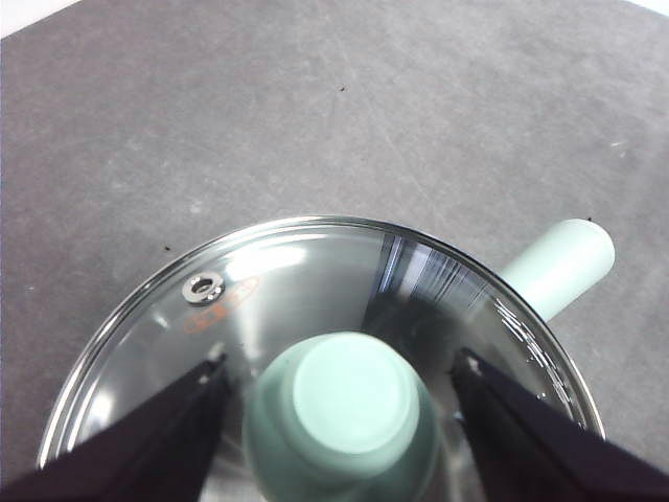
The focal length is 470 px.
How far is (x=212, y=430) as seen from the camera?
0.110 m

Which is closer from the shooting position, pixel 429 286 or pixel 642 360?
pixel 429 286

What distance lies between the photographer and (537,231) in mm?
372

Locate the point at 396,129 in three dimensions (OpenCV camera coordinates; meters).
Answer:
(0.049, -0.110, 0.425)

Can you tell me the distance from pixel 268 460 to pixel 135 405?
2.35 inches

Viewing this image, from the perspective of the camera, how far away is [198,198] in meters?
0.363

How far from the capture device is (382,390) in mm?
102

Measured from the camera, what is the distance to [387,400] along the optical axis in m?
0.102

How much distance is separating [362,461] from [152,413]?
0.042m

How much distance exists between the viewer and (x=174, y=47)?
46.2cm

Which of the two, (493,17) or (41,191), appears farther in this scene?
(493,17)

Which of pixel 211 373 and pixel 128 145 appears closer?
pixel 211 373

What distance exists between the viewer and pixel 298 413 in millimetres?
98

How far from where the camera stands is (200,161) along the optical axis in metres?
0.384

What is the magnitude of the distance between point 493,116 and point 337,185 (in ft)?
0.570

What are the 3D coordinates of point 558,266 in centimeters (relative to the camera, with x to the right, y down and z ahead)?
(9.4, 0.6, 20.8)

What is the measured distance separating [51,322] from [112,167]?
0.133 metres
